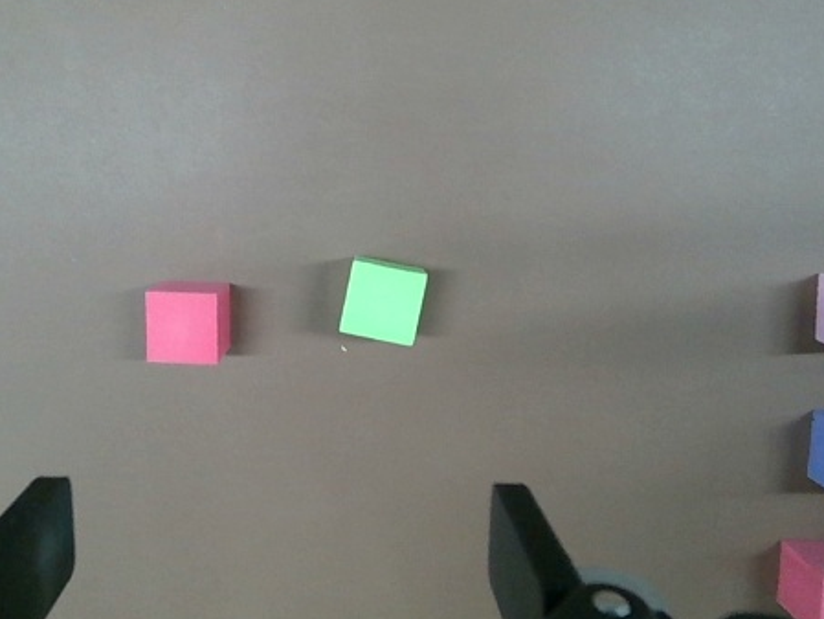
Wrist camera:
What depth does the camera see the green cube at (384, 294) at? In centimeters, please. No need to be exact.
roughly 57 cm
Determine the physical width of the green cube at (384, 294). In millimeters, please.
roughly 60 mm
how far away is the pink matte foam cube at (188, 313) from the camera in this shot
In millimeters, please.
roughly 577 mm
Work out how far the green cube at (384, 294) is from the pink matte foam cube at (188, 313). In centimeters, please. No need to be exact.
roughly 16 cm
